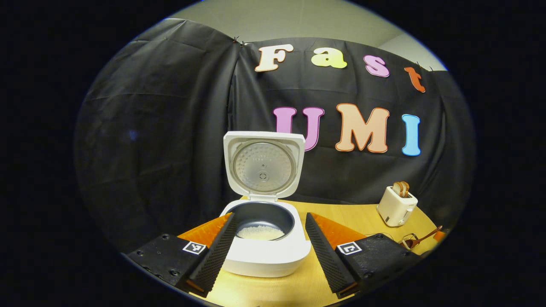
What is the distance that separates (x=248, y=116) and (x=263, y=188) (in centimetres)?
53.7

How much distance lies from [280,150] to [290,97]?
0.505 m

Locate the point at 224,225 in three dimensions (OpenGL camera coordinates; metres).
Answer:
(-0.046, -0.075, -0.109)

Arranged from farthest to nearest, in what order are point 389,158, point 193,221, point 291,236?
1. point 193,221
2. point 389,158
3. point 291,236

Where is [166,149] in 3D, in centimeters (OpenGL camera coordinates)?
(-49.8, 4.0, -49.3)

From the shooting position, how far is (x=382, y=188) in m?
0.590

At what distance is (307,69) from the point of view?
64.6 centimetres

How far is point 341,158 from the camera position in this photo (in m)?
0.677

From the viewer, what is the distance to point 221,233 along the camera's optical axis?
0.094 metres

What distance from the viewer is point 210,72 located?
59.4 centimetres

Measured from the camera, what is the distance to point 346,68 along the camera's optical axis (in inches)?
21.95

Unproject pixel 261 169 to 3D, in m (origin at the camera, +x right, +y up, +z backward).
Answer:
(-0.035, -0.044, -0.403)

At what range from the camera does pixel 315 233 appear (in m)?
0.103

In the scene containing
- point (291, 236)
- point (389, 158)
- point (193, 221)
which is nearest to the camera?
point (291, 236)

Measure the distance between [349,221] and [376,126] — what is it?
1.871ft

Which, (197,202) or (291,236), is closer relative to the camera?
(291,236)

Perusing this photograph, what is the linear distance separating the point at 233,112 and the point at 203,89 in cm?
25.2

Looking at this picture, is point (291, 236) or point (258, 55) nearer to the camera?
point (291, 236)

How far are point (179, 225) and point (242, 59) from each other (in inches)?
50.58

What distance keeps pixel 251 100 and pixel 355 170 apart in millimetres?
765

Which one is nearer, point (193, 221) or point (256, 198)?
point (256, 198)

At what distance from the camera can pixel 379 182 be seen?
600 millimetres

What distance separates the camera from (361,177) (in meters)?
0.652
